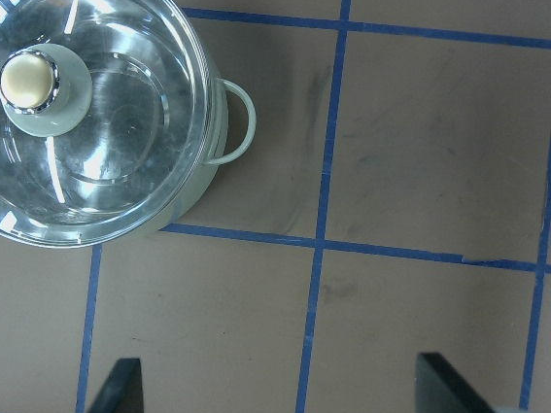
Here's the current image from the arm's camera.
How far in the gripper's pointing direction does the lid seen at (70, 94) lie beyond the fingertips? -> 17.7 centimetres
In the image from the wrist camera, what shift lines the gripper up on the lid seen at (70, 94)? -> Left: 13.7 centimetres / up: 11.8 centimetres
